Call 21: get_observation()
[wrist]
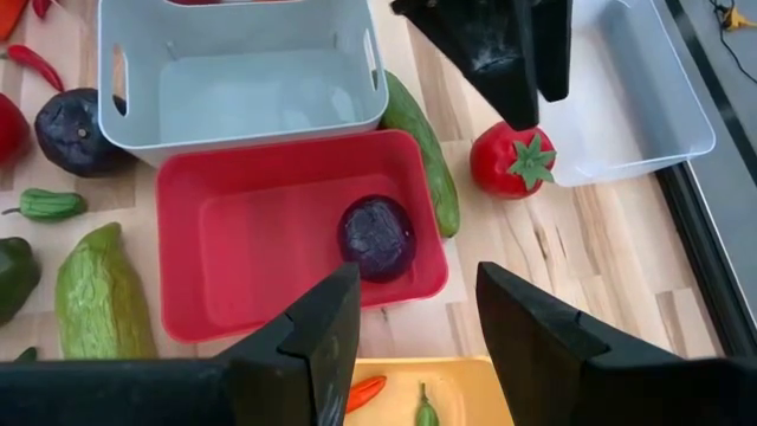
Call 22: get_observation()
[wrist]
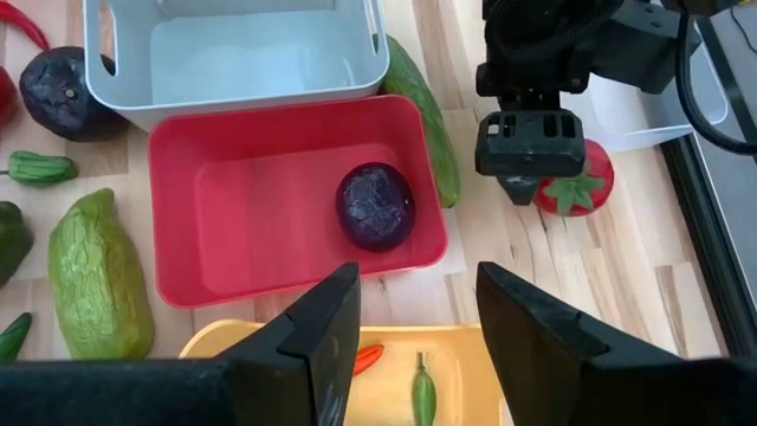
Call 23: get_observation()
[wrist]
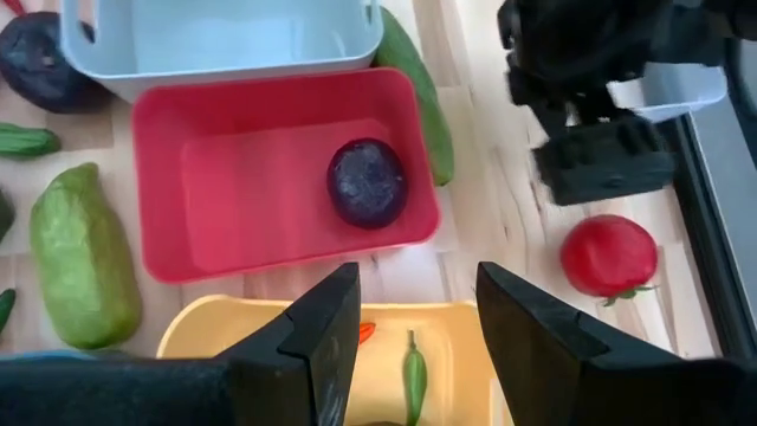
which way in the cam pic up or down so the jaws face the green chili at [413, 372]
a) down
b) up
a
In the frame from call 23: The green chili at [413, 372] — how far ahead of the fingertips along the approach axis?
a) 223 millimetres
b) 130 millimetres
b
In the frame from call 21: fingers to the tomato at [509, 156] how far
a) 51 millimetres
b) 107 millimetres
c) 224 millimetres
c
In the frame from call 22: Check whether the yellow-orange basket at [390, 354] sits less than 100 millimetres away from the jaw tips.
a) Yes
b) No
b
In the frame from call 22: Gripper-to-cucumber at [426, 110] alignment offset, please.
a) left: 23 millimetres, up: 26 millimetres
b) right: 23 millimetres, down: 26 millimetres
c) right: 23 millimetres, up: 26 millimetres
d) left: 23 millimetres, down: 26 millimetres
c
